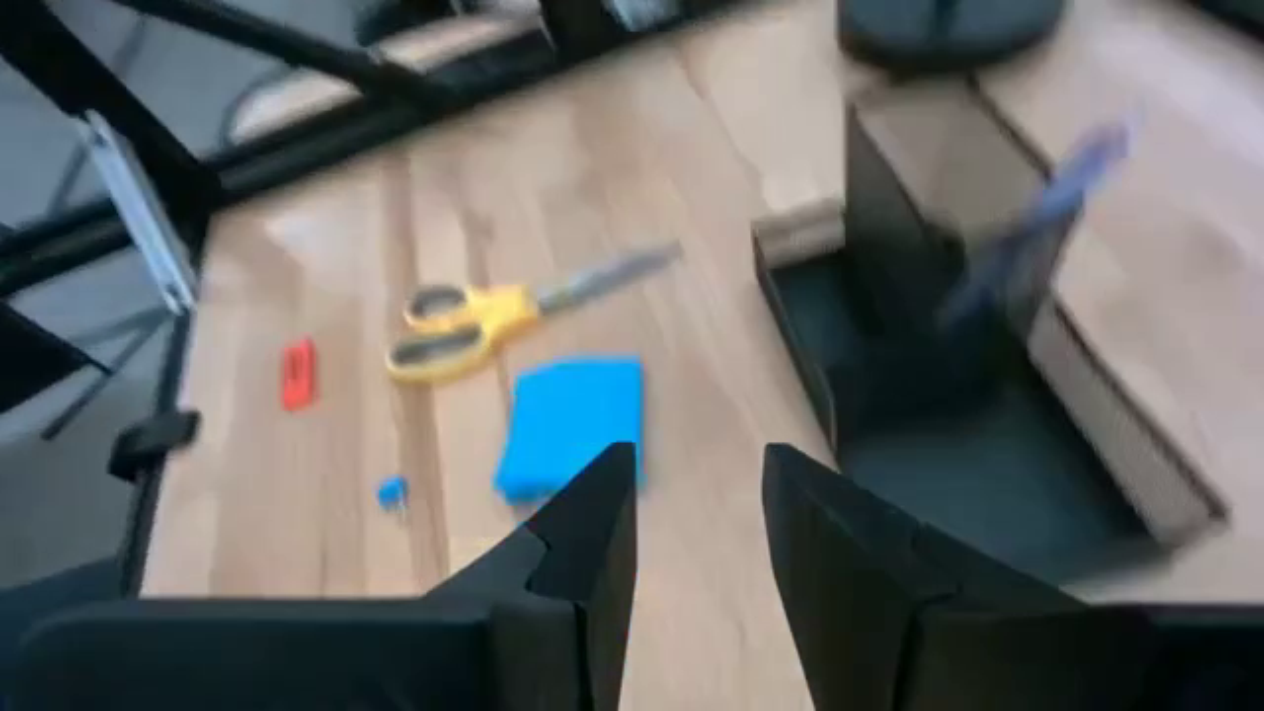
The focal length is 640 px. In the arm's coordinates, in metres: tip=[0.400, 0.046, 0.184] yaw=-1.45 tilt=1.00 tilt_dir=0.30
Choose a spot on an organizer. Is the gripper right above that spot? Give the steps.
Organizer: pixel (948, 376)
Going straight down, the gripper lands at: (786, 666)
Error right in the picture ≈ 0.091 m
Error up in the picture ≈ 0.117 m
Picture right, in the arm's axes = (cos(yaw), sin(yaw)) = (cos(-1.45), sin(-1.45)) = (0.121, -0.993)
Picture up, in the arm's axes = (-sin(yaw), cos(yaw)) = (0.993, 0.121)
Move = error right · picture right + error up · picture up = 0.091 · (0.121, -0.993) + 0.117 · (0.993, 0.121) = (0.127, -0.076) m
Target = tip + move = (0.400, 0.046) + (0.127, -0.076) = (0.527, -0.030) m
Length of the move = √(0.127² + (-0.076)²) = 0.148 m
Lined up (within 0.02 m)? 0.148 ≥ 0.02, so no
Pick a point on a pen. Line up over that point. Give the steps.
Pen: pixel (1031, 218)
Going straight down, the gripper lands at: (786, 666)
Error right in the picture ≈ 0.112 m
Error up in the picture ≈ 0.125 m
Picture right, in the arm's axes = (cos(yaw), sin(yaw)) = (cos(-1.45), sin(-1.45)) = (0.121, -0.993)
Picture up, in the arm's axes = (-sin(yaw), cos(yaw)) = (0.993, 0.121)
Move = error right · picture right + error up · picture up = 0.112 · (0.121, -0.993) + 0.125 · (0.993, 0.121) = (0.138, -0.096) m
Target = tip + move = (0.400, 0.046) + (0.138, -0.096) = (0.538, -0.050) m
Length of the move = √(0.138² + (-0.096)²) = 0.168 m
Lined up to begin with (within 0.02 m)? 0.168 ≥ 0.02, so no
